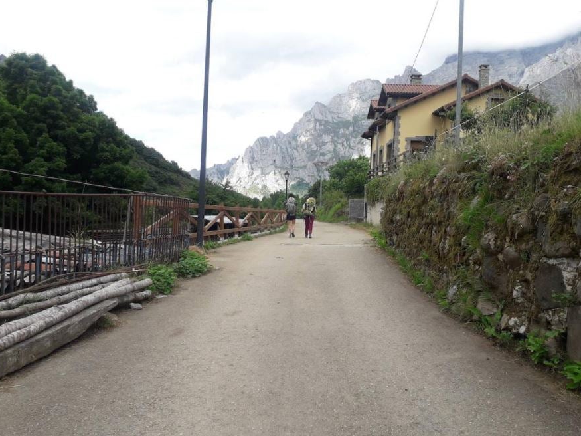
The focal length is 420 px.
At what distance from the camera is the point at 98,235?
6.89 meters

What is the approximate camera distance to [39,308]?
4.85 m

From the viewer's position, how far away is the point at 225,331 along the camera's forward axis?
17.5ft

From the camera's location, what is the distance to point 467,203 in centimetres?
613

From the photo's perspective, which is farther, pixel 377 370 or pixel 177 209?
pixel 177 209

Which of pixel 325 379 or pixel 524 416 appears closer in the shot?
pixel 524 416

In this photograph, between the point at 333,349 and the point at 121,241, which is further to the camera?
the point at 121,241

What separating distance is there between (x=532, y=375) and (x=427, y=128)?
2452 centimetres

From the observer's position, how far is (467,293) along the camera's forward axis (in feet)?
18.2

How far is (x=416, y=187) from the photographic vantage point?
30.6 feet

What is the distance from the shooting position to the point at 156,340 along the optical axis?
16.4ft

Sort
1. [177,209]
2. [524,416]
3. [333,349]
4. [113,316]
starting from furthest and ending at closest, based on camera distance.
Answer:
[177,209]
[113,316]
[333,349]
[524,416]

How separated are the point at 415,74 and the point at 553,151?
3264 centimetres

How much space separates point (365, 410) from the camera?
3316 mm

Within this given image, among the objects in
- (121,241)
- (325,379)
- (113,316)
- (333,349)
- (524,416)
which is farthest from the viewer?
(121,241)

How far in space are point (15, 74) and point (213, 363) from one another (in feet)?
78.8

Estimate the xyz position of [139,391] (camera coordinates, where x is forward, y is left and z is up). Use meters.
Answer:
(3.67, 1.29, -1.48)

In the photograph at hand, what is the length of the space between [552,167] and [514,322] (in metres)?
1.66

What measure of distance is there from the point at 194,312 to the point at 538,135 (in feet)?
17.0

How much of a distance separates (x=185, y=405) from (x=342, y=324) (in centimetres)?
263

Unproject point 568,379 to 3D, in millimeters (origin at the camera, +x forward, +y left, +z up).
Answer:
(3584, -2401, -1395)

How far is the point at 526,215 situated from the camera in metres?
4.49

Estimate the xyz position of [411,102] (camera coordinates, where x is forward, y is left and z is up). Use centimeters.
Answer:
(2556, -735, 704)
